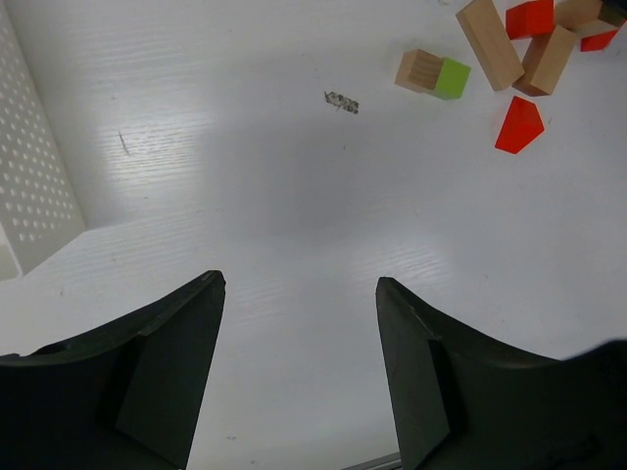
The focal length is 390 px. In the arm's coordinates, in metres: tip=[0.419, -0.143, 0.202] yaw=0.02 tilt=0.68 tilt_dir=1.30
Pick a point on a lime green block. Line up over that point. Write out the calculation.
Lime green block: pixel (454, 73)
Going straight down, the gripper lands at: (257, 206)
Offset right in the image ≈ 0.155 m
Offset up in the image ≈ 0.108 m
Image right, in the arm's axes = (cos(yaw), sin(yaw)) = (cos(0.02), sin(0.02)) = (1.000, 0.020)
Image up, in the arm's axes = (-sin(yaw), cos(yaw)) = (-0.020, 1.000)
Move = offset right × image right + offset up × image up = 0.155 × (1.000, 0.020) + 0.108 × (-0.020, 1.000) = (0.153, 0.111) m
Target = tip + move = (0.419, -0.143) + (0.153, 0.111) = (0.572, -0.032) m
Distance to move = √(0.153² + 0.111²) = 0.189 m
Already lined up (within 0.02 m)? 0.189 ≥ 0.02, so no
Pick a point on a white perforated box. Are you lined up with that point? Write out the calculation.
White perforated box: pixel (40, 212)
Going straight down, the gripper lands at: (257, 206)
Offset right in the image ≈ -0.140 m
Offset up in the image ≈ 0.009 m
Image right, in the arm's axes = (cos(yaw), sin(yaw)) = (cos(0.02), sin(0.02)) = (1.000, 0.020)
Image up, in the arm's axes = (-sin(yaw), cos(yaw)) = (-0.020, 1.000)
Move = offset right × image right + offset up × image up = -0.140 × (1.000, 0.020) + 0.009 × (-0.020, 1.000) = (-0.140, 0.006) m
Target = tip + move = (0.419, -0.143) + (-0.140, 0.006) = (0.279, -0.137) m
Distance to move = √((-0.140)² + 0.006²) = 0.140 m
Lined up (within 0.02 m)? 0.140 ≥ 0.02, so no
